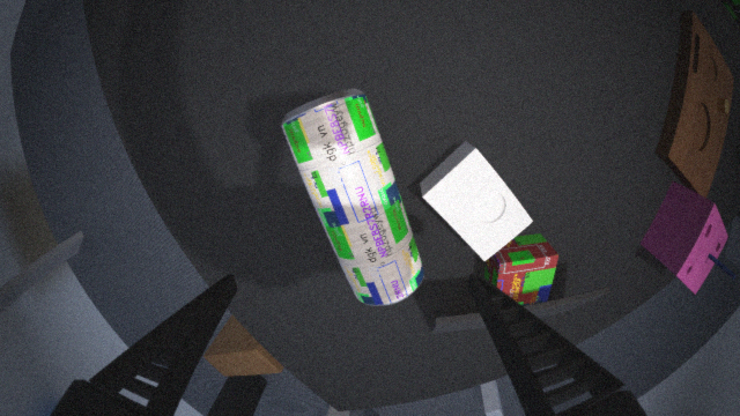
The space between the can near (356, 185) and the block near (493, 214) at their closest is 13 mm.
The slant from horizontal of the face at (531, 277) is 0°.
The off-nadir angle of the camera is 23°.
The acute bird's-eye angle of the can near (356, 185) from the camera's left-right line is 71°.
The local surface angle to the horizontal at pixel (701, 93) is 0°.
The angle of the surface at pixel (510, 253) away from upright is 0°.
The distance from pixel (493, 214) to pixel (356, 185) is 91 mm.
